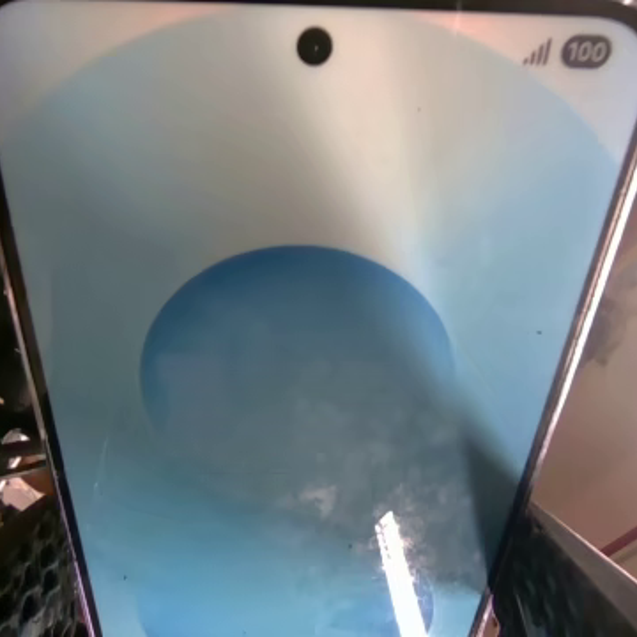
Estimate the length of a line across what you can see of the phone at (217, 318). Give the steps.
Physical span: about 7.2 cm
Opposite edges: (16, 318), (588, 318)
Span in pixels = 588 - 16 = 572 px
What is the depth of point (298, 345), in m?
0.073
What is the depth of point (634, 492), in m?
2.997
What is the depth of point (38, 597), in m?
0.076
